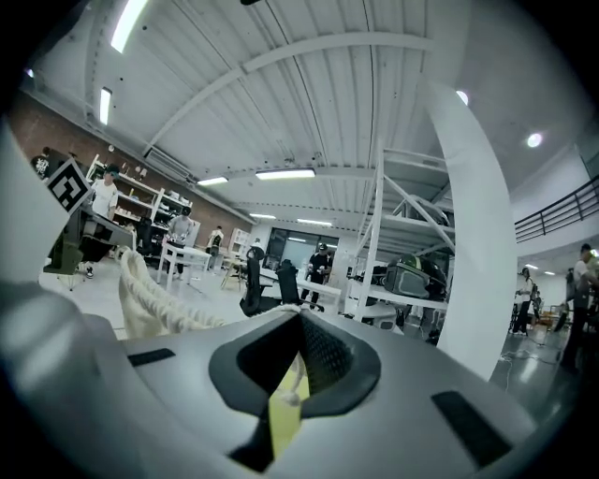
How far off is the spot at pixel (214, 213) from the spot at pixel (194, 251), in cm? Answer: 303 cm
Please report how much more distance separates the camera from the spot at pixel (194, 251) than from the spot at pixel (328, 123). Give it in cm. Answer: 82 cm
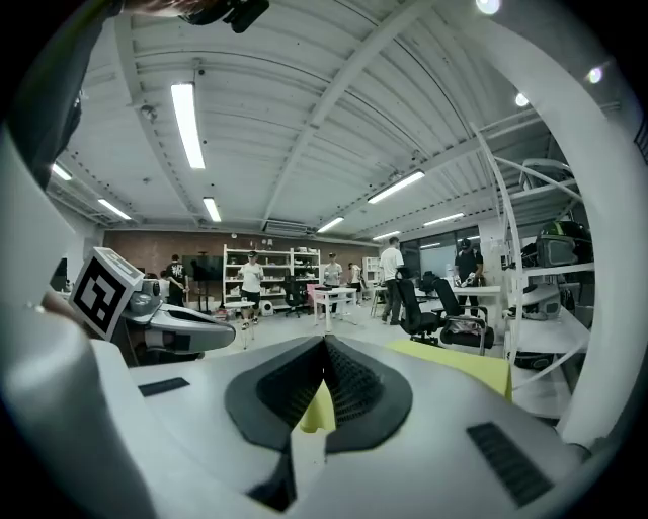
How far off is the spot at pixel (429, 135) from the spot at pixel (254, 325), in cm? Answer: 461 cm
